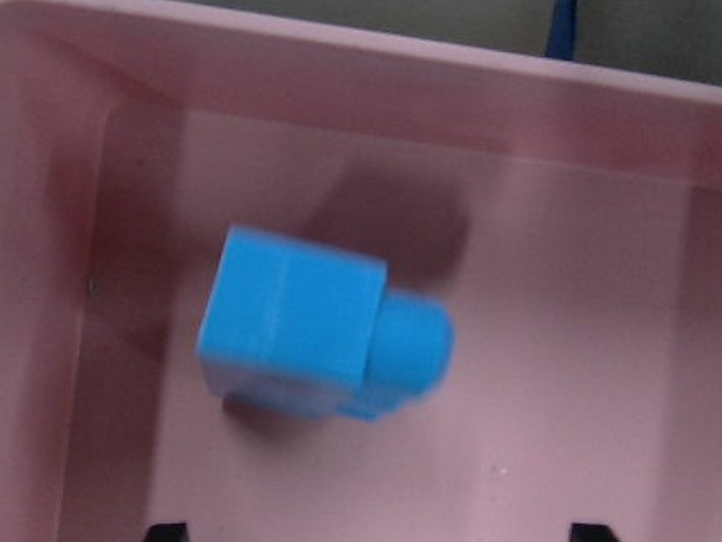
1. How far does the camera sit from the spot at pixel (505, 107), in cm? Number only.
21.1
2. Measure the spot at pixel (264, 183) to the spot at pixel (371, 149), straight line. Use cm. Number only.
4.0
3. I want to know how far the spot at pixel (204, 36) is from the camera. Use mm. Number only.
176
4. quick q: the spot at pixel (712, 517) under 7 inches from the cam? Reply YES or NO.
NO.
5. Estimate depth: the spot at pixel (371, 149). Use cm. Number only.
27.4
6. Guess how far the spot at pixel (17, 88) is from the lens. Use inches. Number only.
7.4
